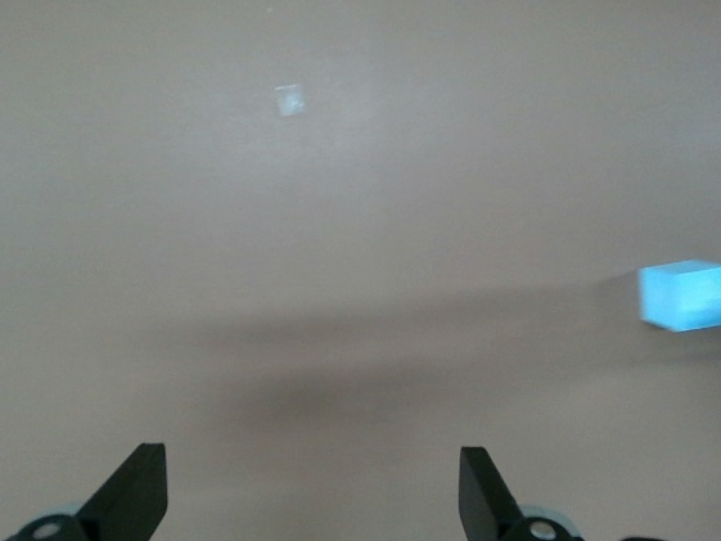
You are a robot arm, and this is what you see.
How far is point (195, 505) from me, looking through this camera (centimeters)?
56.8 centimeters
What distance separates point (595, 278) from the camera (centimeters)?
56.4 centimeters
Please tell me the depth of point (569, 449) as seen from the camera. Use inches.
23.2 inches
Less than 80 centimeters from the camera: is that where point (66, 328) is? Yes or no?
yes
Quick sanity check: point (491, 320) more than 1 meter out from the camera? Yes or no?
no
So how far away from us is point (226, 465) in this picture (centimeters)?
56.4 centimeters
